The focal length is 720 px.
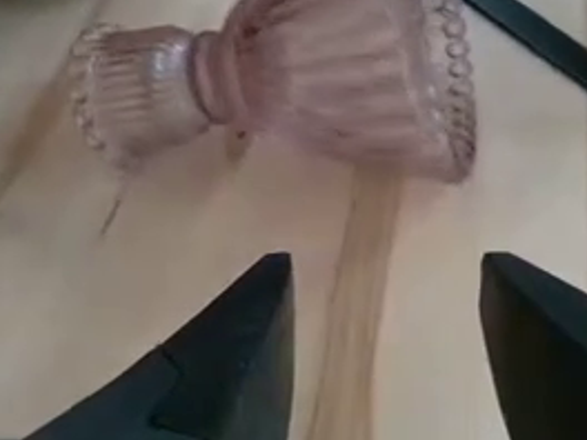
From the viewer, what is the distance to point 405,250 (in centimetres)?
18.6

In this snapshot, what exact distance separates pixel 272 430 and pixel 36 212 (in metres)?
0.152

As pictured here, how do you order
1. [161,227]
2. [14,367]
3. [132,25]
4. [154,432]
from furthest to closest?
1. [132,25]
2. [161,227]
3. [14,367]
4. [154,432]

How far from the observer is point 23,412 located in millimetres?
177

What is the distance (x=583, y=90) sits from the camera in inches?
8.31

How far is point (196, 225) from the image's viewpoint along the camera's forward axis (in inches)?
8.01

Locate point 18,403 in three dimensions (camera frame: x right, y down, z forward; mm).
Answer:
(-65, 43, 179)

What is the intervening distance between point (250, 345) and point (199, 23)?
208mm

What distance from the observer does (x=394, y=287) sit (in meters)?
0.180

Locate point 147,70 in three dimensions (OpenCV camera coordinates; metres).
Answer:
(-0.038, -0.040, 0.191)

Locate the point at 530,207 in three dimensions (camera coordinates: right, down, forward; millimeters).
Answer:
(62, -3, 187)

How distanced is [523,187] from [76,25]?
180 millimetres

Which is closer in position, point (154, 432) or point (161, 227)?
point (154, 432)

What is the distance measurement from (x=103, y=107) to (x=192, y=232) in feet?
0.136

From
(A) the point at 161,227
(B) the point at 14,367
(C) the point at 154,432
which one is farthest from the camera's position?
(A) the point at 161,227

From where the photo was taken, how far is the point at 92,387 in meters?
0.178

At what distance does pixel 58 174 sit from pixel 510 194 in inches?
5.30

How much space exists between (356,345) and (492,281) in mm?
75

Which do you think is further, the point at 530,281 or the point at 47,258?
the point at 47,258

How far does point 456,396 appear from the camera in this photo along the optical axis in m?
0.160

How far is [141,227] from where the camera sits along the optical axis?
0.677ft

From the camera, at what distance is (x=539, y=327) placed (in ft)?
0.272

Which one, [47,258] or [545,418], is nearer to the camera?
[545,418]
